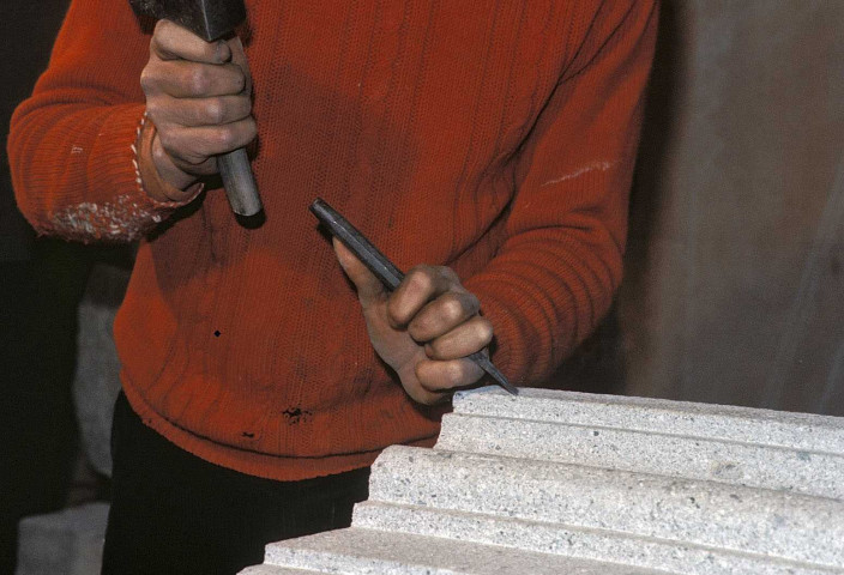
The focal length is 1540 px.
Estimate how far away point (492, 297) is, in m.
1.28
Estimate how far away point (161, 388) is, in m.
1.32
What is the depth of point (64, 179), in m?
1.25
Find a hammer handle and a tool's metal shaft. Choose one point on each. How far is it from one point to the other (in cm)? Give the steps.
Hammer handle: pixel (239, 182), depth ≈ 113.1 cm
Tool's metal shaft: pixel (387, 271), depth ≈ 114.0 cm
Gap across the image ≈ 12.7 cm
Depth gap = 114.0 - 113.1 = 0.9 cm
Straight-line distance = sqrt(gap across the image^2 + depth gap^2) = sqrt(12.7^2 + 0.9^2) = 12.7 cm
